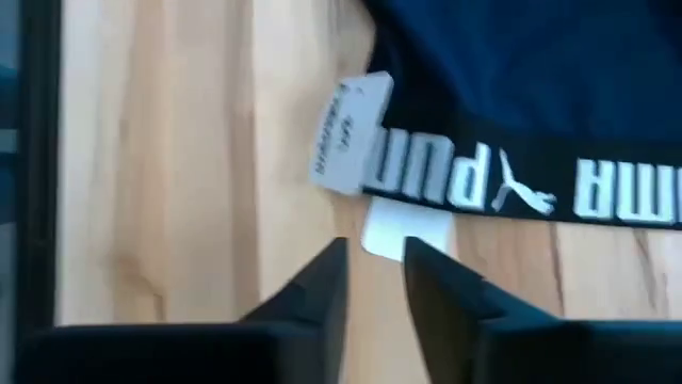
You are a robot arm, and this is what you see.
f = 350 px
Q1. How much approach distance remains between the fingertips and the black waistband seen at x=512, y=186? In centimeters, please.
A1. 4.7 cm

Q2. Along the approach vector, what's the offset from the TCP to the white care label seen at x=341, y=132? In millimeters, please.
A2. 60 mm

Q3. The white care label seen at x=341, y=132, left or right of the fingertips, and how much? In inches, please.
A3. left: 0.5 in

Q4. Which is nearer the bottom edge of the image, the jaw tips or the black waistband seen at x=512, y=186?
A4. the jaw tips

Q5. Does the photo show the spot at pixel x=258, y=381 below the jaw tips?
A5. yes

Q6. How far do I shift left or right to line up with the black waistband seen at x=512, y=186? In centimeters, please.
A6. right: 6.3 cm

